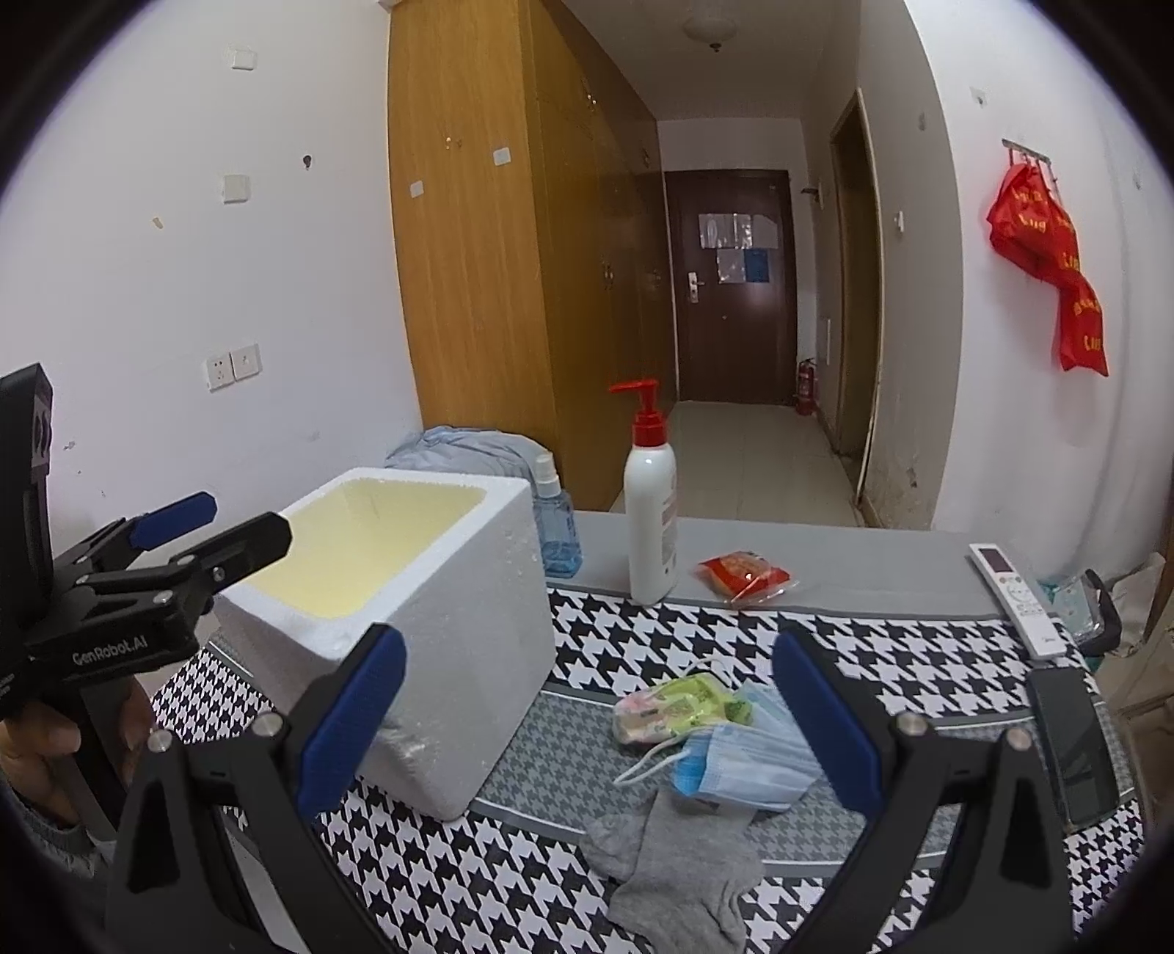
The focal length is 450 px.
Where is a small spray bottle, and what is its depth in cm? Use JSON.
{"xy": [555, 525], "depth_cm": 43.7}
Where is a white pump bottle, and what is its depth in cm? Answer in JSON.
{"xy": [650, 507], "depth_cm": 35.8}
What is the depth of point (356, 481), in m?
0.324
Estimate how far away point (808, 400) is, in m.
3.209
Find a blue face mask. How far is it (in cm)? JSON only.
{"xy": [749, 767], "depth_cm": 19.5}
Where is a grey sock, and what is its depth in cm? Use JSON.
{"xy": [683, 874], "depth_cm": 16.6}
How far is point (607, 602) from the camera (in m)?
0.412
